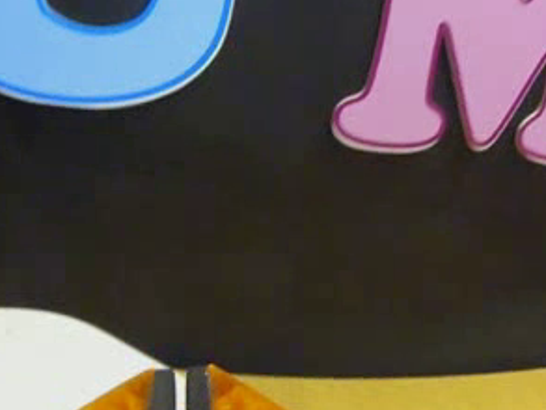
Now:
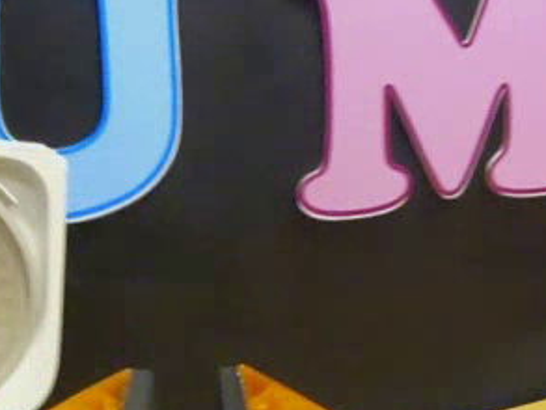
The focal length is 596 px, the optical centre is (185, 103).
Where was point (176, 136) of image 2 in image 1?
[222, 34]
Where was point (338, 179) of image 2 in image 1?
[375, 108]
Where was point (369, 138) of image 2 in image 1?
[415, 73]
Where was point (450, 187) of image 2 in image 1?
[480, 138]
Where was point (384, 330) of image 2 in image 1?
[381, 270]
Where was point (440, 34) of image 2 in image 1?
out of view
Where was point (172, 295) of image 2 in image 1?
[181, 200]
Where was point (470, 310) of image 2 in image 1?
[467, 265]
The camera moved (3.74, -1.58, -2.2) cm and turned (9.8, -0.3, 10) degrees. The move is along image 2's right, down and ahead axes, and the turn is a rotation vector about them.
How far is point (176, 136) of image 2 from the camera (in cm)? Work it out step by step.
Match in image 1: (222, 34)
Lens distortion: too large to triangulate
Depth by eye: about 55.3 cm
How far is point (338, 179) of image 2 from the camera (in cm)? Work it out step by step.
Match in image 1: (375, 108)
Lens distortion: too large to triangulate
Depth by eye: about 55.2 cm
